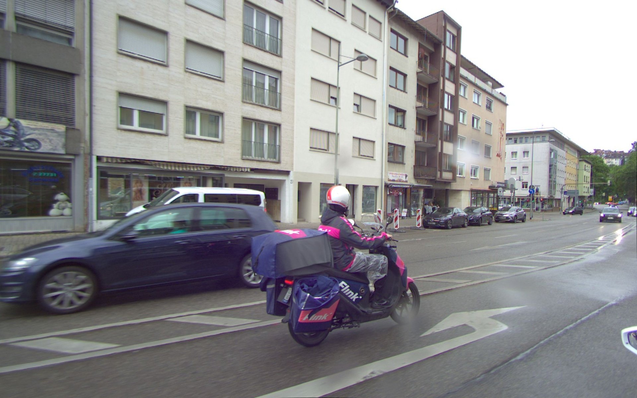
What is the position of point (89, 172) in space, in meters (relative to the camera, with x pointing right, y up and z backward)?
(-8.80, 1.03, -12.42)

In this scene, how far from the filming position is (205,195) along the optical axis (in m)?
11.5

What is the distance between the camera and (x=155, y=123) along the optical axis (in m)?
14.6

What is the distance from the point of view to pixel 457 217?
75.4ft

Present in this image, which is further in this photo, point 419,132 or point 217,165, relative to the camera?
point 419,132

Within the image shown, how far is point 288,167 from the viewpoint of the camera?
1929cm

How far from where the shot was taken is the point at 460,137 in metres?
36.6

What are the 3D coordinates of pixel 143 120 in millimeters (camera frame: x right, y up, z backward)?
(-7744, 3381, -14236)

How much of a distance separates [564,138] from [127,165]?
289 ft

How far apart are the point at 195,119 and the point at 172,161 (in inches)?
89.7

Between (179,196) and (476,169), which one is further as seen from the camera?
(476,169)

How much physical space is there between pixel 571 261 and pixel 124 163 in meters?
15.9

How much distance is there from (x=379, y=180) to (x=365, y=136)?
3.59 m

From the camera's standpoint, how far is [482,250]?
34.1 ft

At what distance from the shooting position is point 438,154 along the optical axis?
31.9 metres

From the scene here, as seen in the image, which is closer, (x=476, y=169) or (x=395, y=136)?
(x=395, y=136)

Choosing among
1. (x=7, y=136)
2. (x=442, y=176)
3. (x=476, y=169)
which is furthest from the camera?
(x=476, y=169)

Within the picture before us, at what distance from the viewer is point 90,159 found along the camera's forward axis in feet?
41.0

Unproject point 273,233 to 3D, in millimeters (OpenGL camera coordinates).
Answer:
(-454, -297, -3147)

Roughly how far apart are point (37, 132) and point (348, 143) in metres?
16.5

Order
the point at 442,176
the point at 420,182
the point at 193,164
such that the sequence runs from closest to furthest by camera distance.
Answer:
the point at 193,164 → the point at 420,182 → the point at 442,176

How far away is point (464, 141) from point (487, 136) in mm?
7112

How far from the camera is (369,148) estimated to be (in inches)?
971
